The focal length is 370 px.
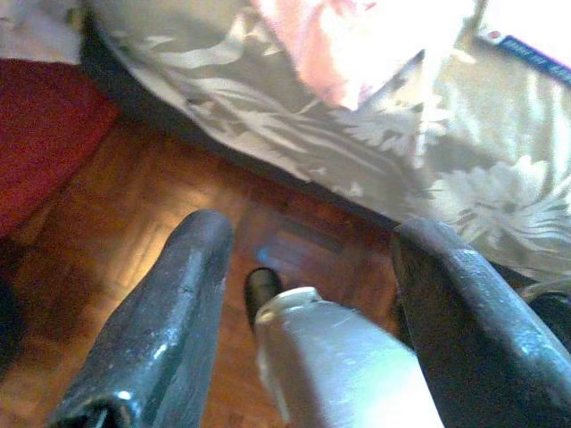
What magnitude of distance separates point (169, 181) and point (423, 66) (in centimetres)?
49.7

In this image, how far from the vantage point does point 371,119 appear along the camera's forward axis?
0.309m

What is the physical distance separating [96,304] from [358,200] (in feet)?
1.567

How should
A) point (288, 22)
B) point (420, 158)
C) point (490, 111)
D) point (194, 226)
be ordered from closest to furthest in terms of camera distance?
point (194, 226)
point (288, 22)
point (490, 111)
point (420, 158)

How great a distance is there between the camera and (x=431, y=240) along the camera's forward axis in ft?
0.273

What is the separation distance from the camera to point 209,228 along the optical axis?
3.49 inches

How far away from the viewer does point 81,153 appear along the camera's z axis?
24.01 inches

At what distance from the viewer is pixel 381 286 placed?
68.3 centimetres

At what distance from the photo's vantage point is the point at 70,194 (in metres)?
0.630

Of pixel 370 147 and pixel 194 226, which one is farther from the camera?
pixel 370 147

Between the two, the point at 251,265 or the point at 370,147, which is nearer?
the point at 370,147

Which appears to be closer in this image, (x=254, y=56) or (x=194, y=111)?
(x=254, y=56)

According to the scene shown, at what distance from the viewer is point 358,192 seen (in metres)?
0.456

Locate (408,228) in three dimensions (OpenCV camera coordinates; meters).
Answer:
(0.033, 0.004, 0.096)

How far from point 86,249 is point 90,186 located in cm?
11.0

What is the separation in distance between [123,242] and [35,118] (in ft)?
0.772

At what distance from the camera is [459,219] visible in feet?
1.364

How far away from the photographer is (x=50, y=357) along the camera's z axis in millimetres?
603

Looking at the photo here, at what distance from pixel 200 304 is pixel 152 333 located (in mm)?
12

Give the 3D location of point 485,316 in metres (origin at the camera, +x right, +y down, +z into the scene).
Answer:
(0.034, 0.018, 0.061)

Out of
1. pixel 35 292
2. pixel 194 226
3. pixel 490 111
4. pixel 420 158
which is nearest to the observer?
pixel 194 226

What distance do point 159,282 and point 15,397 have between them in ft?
2.404

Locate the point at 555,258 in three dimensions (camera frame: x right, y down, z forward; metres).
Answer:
(0.313, 0.051, 0.410)
